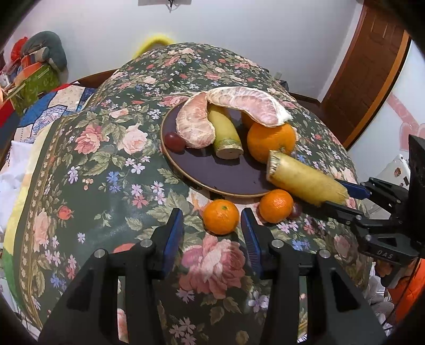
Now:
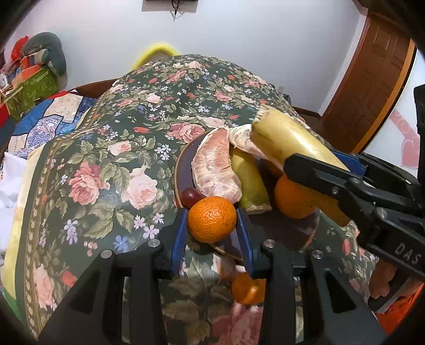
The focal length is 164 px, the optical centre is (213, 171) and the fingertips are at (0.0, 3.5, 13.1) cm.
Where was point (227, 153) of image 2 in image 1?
[205, 108]
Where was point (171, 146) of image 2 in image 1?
[162, 110]
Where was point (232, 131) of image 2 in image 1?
[209, 92]
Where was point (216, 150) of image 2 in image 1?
[195, 107]
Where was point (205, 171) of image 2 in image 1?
[185, 121]
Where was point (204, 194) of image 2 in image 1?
[182, 137]
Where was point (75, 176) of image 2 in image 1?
[81, 135]
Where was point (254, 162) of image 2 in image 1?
[228, 115]
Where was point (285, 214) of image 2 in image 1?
[257, 159]
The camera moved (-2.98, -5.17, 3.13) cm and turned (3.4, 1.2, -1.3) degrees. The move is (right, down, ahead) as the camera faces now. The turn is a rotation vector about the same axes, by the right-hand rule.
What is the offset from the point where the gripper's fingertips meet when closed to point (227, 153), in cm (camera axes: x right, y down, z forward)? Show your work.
Same point in image 1: (205, 108)
Lens distortion: too large to triangulate
Depth by eye ≈ 18.3 cm
Right of the camera = (x - centre x) * depth / focal length = (227 - 213) * 18.3 / 164 = 1.6 cm
Down from the camera = (y - centre y) * depth / focal length = (153 - 171) * 18.3 / 164 = -2.0 cm
Offset = (right, down, depth) - fingertips = (1.6, -2.0, 18.3) - (0.0, 3.5, 13.1) = (1.6, -5.5, 5.2) cm
Between the fingers? no
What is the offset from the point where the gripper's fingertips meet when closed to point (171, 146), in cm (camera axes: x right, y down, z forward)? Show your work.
Same point in image 1: (162, 110)
Lens distortion: too large to triangulate
Depth by eye ≈ 21.6 cm
Right of the camera = (x - centre x) * depth / focal length = (171 - 213) * 21.6 / 164 = -5.5 cm
Down from the camera = (y - centre y) * depth / focal length = (146 - 171) * 21.6 / 164 = -3.3 cm
Offset = (right, down, depth) - fingertips = (-5.5, -3.3, 21.6) - (0.0, 3.5, 13.1) = (-5.5, -6.8, 8.5) cm
Between the fingers? no
